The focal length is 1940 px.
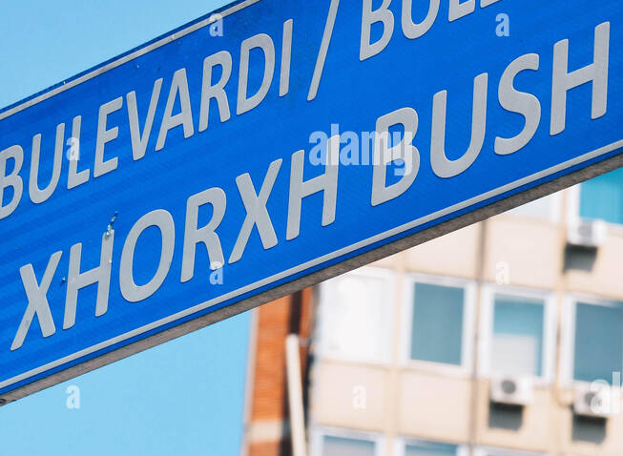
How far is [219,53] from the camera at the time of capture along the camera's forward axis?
3696 mm

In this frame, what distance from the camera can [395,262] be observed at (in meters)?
24.6

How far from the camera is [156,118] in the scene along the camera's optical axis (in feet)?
12.1

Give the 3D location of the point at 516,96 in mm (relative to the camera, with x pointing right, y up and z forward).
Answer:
(337, 216, 3187)

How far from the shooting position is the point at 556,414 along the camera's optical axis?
2411cm

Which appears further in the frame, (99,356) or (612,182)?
(612,182)

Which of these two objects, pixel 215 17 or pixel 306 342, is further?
pixel 306 342

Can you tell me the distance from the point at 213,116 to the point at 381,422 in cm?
2020

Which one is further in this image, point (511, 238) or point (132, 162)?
point (511, 238)

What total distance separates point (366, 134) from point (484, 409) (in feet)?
68.2

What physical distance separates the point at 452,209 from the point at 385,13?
482 millimetres

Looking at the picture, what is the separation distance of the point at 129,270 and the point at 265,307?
21.4 m

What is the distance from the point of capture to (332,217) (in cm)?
333

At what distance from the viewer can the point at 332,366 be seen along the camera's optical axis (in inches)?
941

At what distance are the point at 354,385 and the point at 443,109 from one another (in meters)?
20.6

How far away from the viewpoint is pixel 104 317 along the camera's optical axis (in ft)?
11.7

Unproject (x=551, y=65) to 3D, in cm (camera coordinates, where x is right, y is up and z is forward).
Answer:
(39, 26, 315)

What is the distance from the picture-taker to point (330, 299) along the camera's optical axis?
24192mm

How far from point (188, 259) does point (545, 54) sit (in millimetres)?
769

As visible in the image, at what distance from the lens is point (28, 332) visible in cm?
362

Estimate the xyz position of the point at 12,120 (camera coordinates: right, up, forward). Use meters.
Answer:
(-0.59, 0.21, 3.87)
